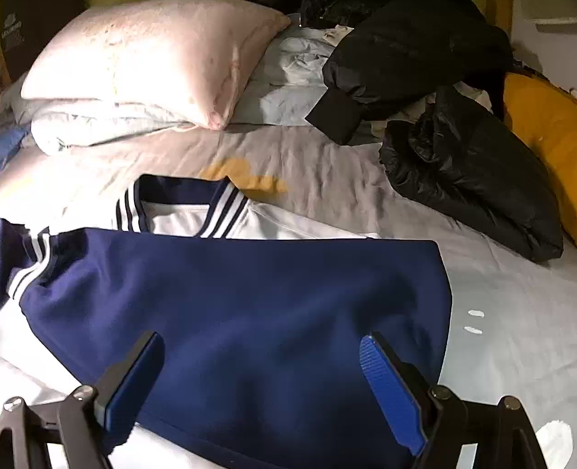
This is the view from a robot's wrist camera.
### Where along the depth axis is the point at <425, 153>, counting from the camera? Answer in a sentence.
It's roughly 31.0 centimeters from the lens.

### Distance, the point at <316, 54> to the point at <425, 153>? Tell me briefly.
Close to 40.8 centimeters.

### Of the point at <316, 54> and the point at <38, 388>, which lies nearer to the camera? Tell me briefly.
the point at <38, 388>

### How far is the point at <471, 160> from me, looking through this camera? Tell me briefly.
Approximately 28.8 centimeters.

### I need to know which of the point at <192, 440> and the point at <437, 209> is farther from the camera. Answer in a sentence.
The point at <437, 209>, it's more distant.

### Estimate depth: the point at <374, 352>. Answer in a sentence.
The depth is 10.5 centimeters.

